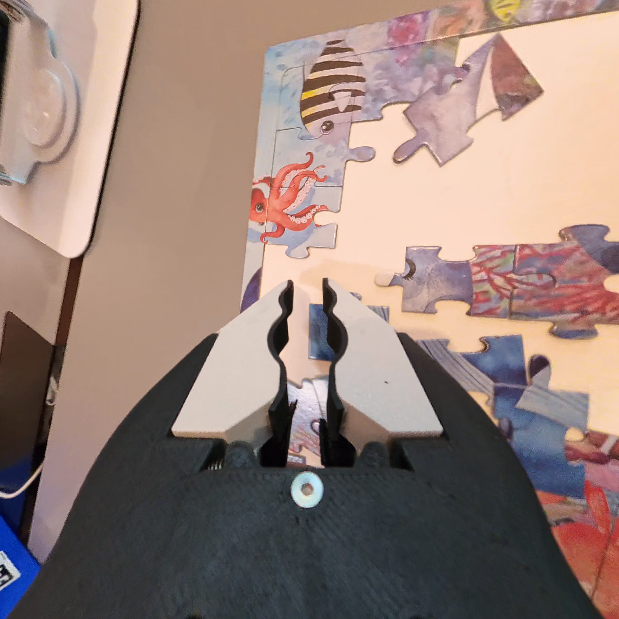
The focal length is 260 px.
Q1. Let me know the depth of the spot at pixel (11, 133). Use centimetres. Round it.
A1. The spot at pixel (11, 133) appears at a camera distance of 25 centimetres.

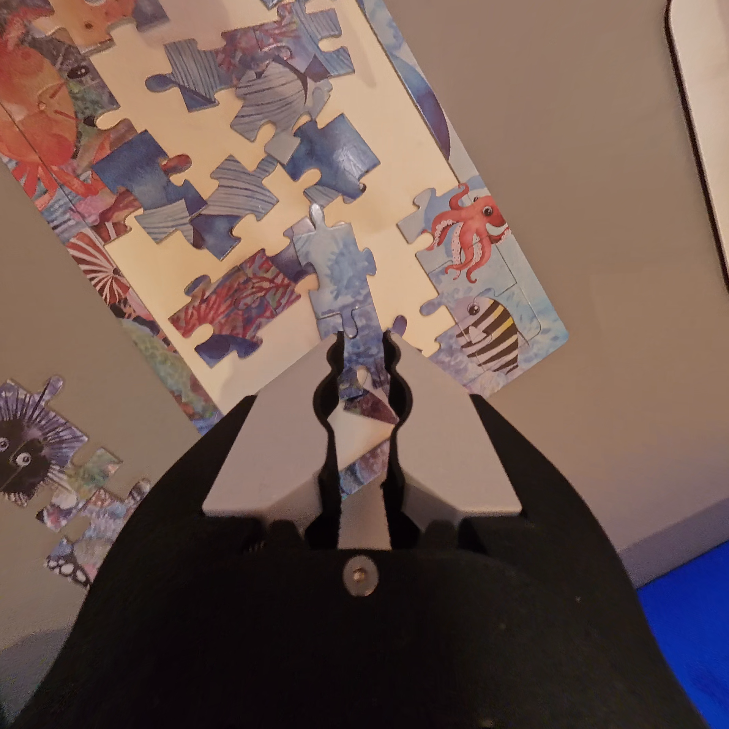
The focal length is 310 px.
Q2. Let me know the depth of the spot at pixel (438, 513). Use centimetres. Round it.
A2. The spot at pixel (438, 513) appears at a camera distance of 7 centimetres.

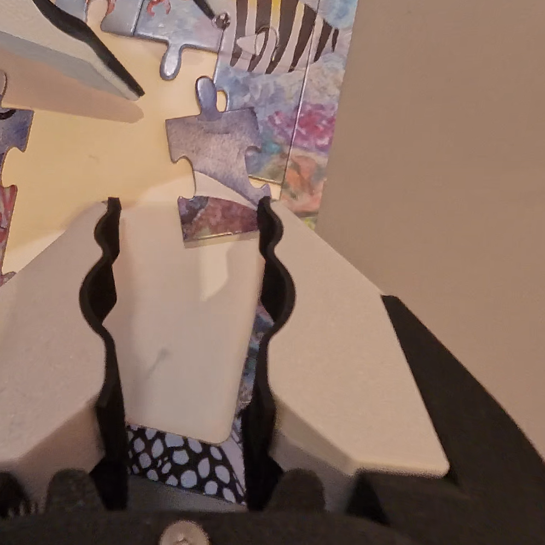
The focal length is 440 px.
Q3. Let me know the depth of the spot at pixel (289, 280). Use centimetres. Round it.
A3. The spot at pixel (289, 280) appears at a camera distance of 10 centimetres.

